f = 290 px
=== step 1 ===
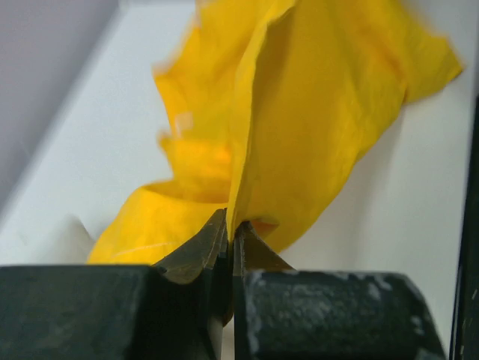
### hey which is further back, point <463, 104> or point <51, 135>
point <51, 135>

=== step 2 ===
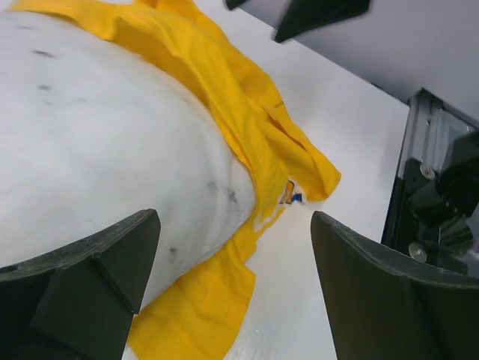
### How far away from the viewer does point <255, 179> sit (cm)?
roughly 28.3 cm

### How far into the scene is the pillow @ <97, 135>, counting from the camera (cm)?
roughly 19.2 cm

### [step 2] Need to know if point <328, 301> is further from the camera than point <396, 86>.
nope

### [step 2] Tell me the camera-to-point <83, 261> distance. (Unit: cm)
roughly 8.2 cm

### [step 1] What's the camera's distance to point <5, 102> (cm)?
roughly 53.1 cm

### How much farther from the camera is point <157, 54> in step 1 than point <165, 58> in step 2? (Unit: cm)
33.9 cm

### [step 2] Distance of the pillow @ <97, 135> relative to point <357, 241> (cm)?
roughly 17.1 cm

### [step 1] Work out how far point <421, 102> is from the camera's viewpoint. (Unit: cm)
roughly 40.4 cm

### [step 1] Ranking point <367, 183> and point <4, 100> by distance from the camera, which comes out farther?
point <4, 100>

